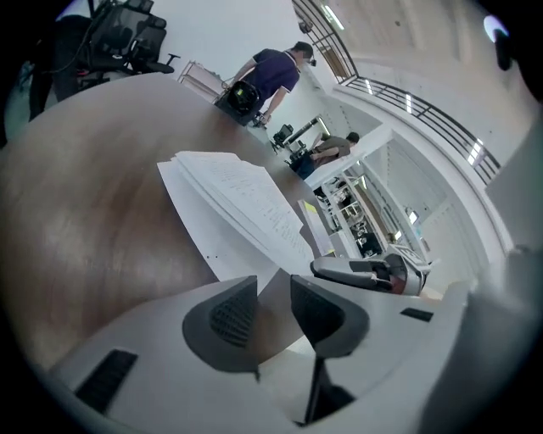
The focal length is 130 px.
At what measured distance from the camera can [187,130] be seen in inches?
9.62

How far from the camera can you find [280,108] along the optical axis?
371.3 cm

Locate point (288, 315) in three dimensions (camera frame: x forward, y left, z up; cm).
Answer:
(20.9, -2.8, -19.2)

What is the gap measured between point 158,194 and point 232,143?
1.033 ft

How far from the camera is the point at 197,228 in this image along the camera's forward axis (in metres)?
0.165

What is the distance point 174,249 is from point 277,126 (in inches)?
212.56

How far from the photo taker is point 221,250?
177 mm

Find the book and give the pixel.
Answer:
(245, 203)

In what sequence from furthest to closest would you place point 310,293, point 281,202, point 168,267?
point 281,202
point 168,267
point 310,293

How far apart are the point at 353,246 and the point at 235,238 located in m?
2.538

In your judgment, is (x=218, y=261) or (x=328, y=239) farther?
(x=328, y=239)

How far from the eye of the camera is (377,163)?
3129 millimetres

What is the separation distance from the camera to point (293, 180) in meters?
0.706

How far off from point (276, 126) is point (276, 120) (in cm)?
23.5

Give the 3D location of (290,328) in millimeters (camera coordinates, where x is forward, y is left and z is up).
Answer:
(198, -33, -215)

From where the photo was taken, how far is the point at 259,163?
0.464m

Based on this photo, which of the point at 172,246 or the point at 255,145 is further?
the point at 255,145

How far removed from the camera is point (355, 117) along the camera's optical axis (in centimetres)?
260.7
